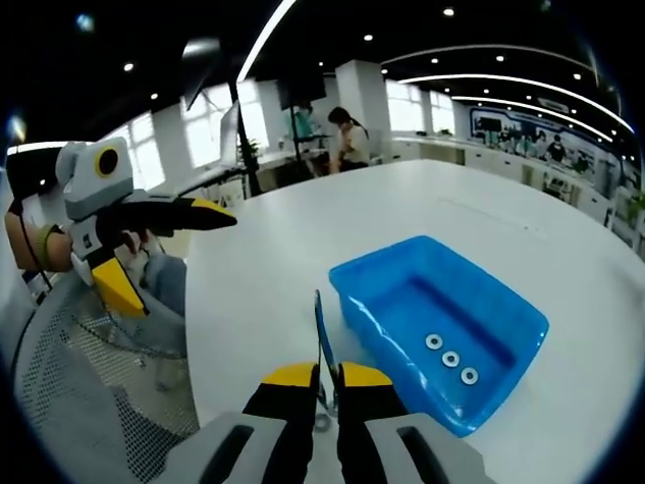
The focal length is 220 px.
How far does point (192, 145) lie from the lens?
311.5cm

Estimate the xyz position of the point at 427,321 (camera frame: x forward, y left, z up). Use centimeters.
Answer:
(17.8, -10.1, -7.4)

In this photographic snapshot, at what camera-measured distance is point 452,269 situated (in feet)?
0.597

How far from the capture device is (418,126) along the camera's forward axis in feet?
15.235

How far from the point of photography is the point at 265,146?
12.391 ft

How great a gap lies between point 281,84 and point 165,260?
173.7 centimetres

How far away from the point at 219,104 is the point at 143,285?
3.869 metres

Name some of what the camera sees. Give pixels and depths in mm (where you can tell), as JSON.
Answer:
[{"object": "tweezers", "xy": [321, 329]}, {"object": "mesh chair", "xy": [68, 376]}, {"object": "container", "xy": [421, 299], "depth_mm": 204}]

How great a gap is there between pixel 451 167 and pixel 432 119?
219.54 inches

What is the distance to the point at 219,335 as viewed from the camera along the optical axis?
0.199 metres

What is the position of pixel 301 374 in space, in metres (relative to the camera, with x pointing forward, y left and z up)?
(0.079, 0.009, -0.056)

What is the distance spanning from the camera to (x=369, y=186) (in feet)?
1.989

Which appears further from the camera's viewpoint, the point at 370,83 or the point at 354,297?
the point at 370,83

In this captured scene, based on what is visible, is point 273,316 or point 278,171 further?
point 278,171

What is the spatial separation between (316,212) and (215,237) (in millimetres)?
232

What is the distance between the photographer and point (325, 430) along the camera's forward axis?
0.356ft

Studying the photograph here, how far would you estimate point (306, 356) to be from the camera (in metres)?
0.171

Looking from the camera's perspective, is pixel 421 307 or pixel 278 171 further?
pixel 278 171
